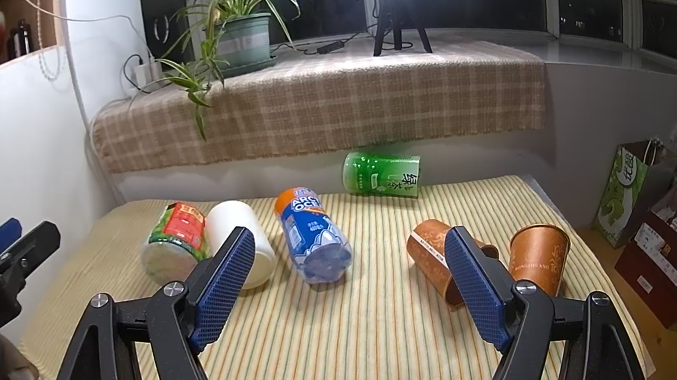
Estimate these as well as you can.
Query: How wide does the hand have to open to take the green cup @ [383, 174]?
Result: Probably around 0.063 m.
Query: Pick the farther one: the blue-orange cup @ [311, 239] or the green cup @ [383, 174].
Result: That's the green cup.
Query: In this image, is the blue-orange cup @ [311, 239] narrower than 0.1 m? Answer yes or no.
Result: yes
Query: Roughly how long would you say the green cup @ [383, 174] is?
Result: Around 0.114 m long.
Query: Find the distance between the red-green printed cup @ [176, 241] and the green cup @ [383, 174].
Result: Looks like 0.295 m.
